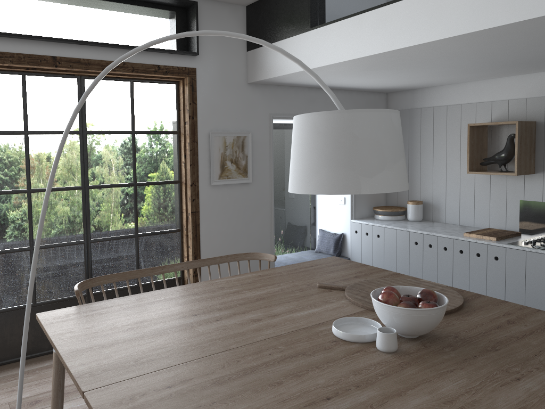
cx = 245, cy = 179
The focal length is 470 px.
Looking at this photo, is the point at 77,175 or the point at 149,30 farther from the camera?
the point at 149,30

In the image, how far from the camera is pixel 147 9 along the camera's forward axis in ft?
12.8

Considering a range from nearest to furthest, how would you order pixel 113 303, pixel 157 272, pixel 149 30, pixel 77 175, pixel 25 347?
pixel 25 347, pixel 113 303, pixel 157 272, pixel 77 175, pixel 149 30

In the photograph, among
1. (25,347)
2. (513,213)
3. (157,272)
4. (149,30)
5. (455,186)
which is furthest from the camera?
(455,186)

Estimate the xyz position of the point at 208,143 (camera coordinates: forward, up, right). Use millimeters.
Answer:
(4140, 315, -322)

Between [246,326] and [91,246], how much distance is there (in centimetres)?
205

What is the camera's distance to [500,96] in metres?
4.29

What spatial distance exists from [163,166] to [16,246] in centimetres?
130

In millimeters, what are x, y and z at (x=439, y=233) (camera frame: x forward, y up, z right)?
(4268, -492, 1767)

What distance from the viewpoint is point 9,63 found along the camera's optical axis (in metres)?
3.25

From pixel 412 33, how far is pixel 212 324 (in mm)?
2024

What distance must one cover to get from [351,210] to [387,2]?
8.69 ft

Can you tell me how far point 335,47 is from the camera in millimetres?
3356

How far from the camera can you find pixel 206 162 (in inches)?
163

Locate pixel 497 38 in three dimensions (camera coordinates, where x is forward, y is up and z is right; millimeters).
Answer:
(2670, 798, 1428)

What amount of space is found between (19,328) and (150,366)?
223 cm

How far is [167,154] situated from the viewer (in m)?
4.09

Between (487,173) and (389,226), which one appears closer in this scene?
(487,173)

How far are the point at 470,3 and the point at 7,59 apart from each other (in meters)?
2.94

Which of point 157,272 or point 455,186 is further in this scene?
point 455,186

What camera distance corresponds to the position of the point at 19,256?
3.49 meters

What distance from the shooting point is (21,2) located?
339cm

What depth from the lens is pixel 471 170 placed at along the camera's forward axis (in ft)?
14.1
